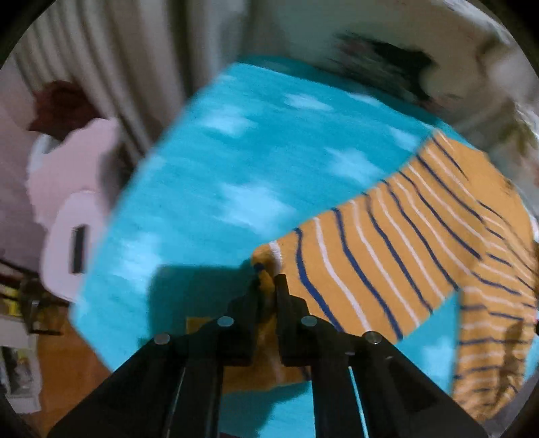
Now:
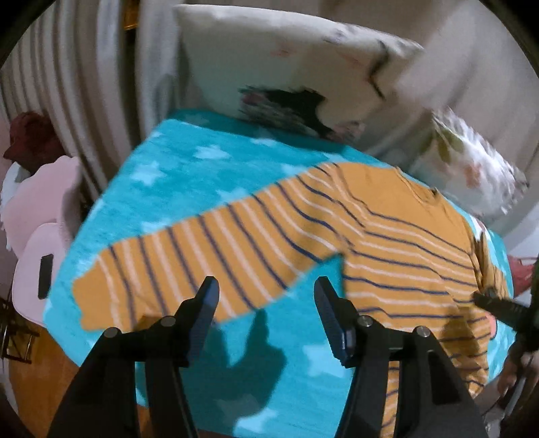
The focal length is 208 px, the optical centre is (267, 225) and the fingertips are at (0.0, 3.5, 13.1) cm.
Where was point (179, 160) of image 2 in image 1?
[267, 106]
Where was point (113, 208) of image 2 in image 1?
[176, 165]
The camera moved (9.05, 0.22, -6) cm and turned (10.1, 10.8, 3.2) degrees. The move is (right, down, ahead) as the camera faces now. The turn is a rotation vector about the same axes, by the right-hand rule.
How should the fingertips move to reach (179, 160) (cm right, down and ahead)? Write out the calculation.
Match in image 1: (267, 106)
Lens distortion: too large to triangulate
Depth ≈ 30.2 cm
Right of the camera ≈ -14.2 cm
Down from the camera ≈ -10.5 cm
From the fingertips = (right, down, depth) − fingertips = (-14.2, -10.5, 30.2) − (0.0, 3.5, 13.1) = (-14.2, -14.0, 17.1) cm
Between the fingers? no
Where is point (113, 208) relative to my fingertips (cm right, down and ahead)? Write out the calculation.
Match in image 1: (176, 165)
Lens distortion: too large to triangulate
Depth ≈ 23.6 cm
Right of the camera ≈ -22.1 cm
Down from the camera ≈ -2.5 cm
From the fingertips = (right, down, depth) − fingertips = (-22.1, -2.5, 23.6) − (0.0, 3.5, 13.1) = (-22.1, -6.0, 10.5) cm
Between the fingers? no
